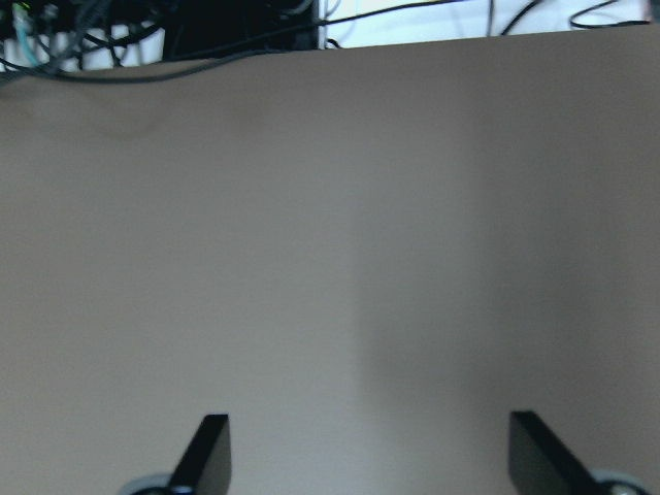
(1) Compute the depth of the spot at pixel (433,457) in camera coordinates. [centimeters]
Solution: 28.8
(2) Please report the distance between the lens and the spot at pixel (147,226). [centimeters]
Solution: 36.7
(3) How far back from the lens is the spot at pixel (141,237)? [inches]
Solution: 14.4
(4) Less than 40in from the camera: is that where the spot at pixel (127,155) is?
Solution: Yep
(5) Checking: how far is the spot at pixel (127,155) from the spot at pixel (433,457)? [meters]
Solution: 0.318
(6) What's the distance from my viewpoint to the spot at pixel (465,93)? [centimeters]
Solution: 36.7
